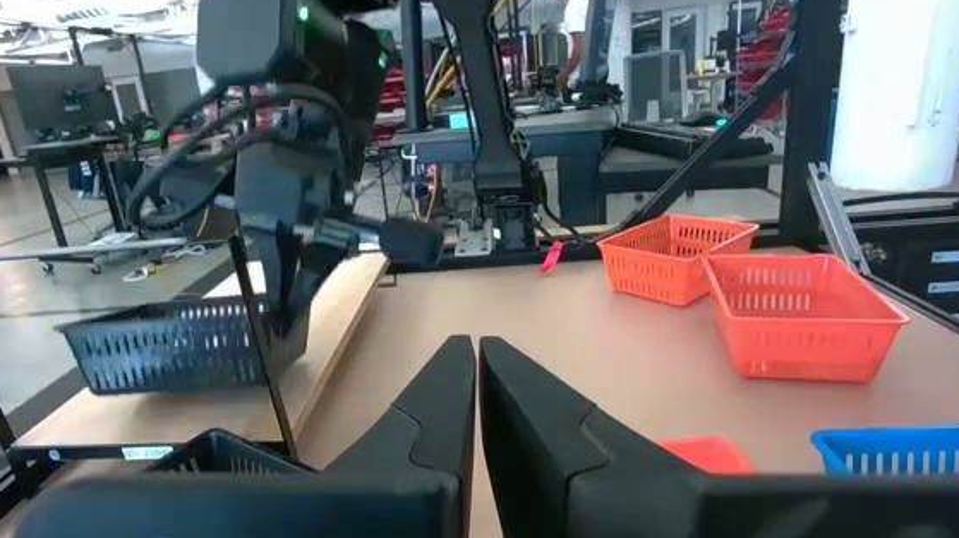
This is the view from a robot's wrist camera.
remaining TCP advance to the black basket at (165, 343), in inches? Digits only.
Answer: 9.2
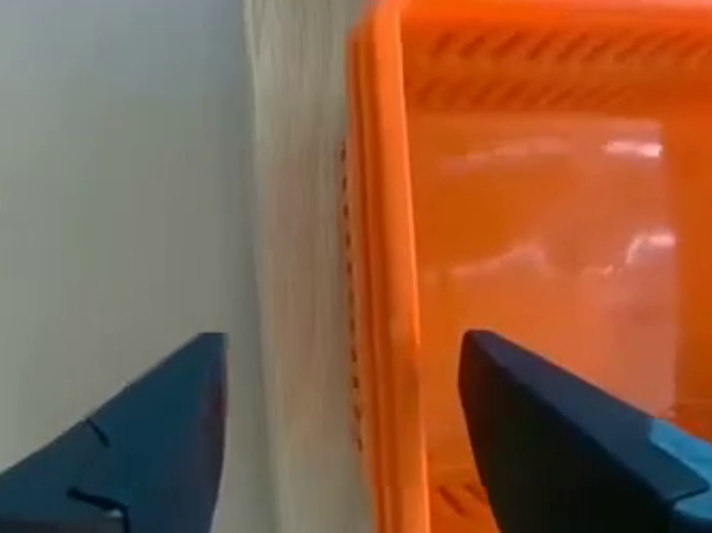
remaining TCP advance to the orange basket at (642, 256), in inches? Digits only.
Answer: 4.3
